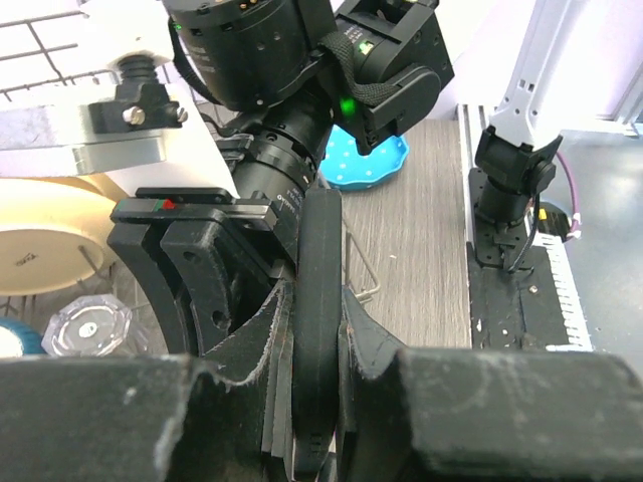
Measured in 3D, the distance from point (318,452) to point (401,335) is 35.9 centimetres.
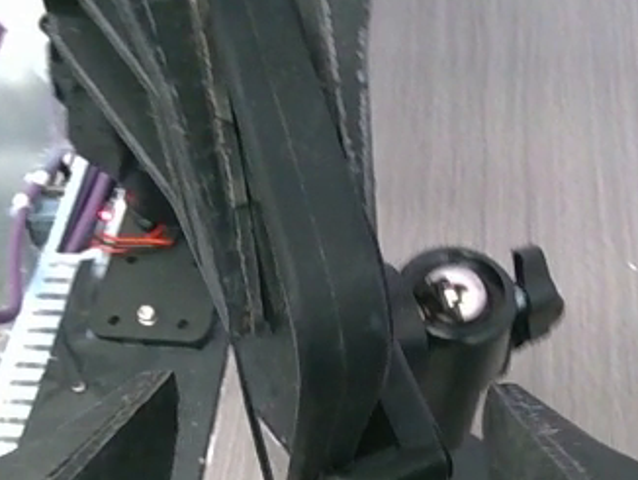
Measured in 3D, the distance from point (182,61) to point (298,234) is 3.4 centimetres.
